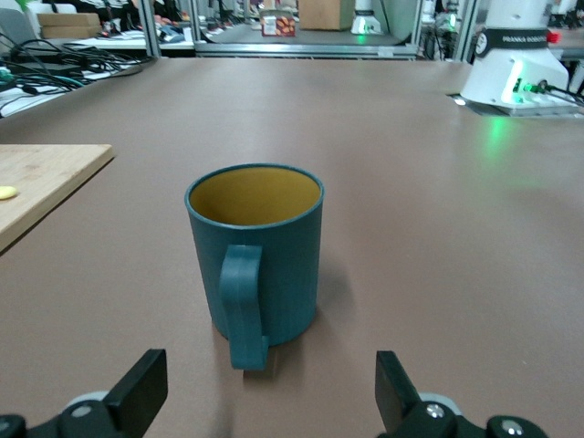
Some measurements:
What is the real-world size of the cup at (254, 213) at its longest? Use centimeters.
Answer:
11.8
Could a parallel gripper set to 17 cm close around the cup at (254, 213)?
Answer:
Yes
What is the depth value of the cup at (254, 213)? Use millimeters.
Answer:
251
